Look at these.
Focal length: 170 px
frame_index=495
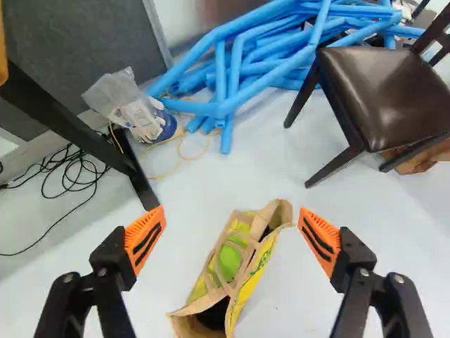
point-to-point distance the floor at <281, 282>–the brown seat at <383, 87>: 824 millimeters
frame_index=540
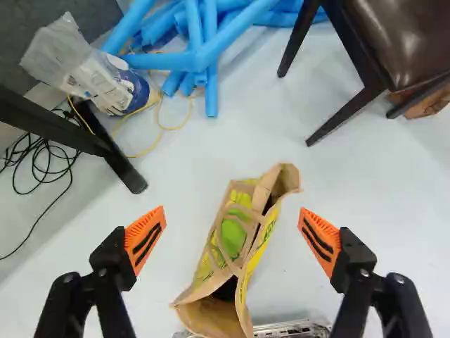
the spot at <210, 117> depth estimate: 817 millimeters
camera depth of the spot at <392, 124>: 811 millimeters
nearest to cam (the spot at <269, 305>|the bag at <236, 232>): the bag at <236, 232>
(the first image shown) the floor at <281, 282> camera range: 721 millimeters
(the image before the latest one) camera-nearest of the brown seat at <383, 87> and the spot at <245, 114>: the brown seat at <383, 87>
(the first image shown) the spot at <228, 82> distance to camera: 919 millimeters
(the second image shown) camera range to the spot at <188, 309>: 405 millimeters
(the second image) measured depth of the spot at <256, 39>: 901 millimeters
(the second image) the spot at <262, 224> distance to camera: 425 millimeters
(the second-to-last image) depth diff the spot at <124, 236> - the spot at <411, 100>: -399 millimeters
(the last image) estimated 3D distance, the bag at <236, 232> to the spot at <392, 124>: 924 millimeters
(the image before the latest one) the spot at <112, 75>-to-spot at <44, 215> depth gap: 174 millimeters
